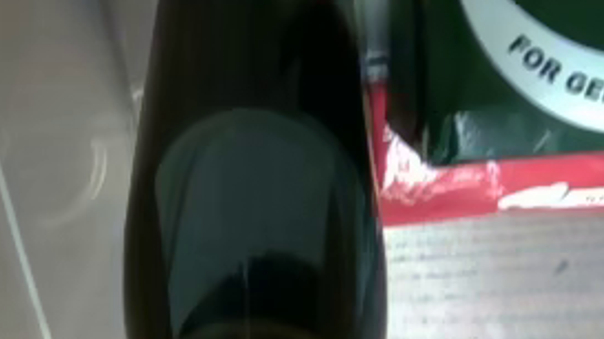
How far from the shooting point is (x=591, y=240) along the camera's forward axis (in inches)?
7.40

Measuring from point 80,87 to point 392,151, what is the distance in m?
0.082

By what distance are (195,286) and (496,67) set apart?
0.157 ft

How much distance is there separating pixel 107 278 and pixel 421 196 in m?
0.097

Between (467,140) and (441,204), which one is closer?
(467,140)

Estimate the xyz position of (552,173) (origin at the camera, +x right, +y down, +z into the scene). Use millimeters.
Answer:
(43, 1, 130)

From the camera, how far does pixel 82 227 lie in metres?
0.184

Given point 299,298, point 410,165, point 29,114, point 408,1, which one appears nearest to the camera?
point 299,298

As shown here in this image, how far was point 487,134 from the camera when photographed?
0.100 meters

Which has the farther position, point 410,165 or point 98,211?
point 98,211

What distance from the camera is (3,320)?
196mm

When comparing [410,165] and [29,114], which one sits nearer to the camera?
[410,165]

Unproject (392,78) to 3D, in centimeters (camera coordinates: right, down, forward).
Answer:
(1.4, -1.4, 11.5)

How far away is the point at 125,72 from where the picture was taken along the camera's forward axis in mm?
167

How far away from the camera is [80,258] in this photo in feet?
0.617

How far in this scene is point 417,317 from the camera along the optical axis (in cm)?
19.7

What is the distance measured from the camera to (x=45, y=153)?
176 millimetres

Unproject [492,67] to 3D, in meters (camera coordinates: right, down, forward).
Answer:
(0.024, -0.013, 0.096)

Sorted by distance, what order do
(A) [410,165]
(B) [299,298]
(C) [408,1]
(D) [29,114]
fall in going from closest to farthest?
(B) [299,298] < (C) [408,1] < (A) [410,165] < (D) [29,114]

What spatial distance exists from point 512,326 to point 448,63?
12.3 centimetres

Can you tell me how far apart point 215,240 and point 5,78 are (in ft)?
0.354

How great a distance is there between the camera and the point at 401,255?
0.189m

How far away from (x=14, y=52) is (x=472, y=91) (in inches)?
4.49
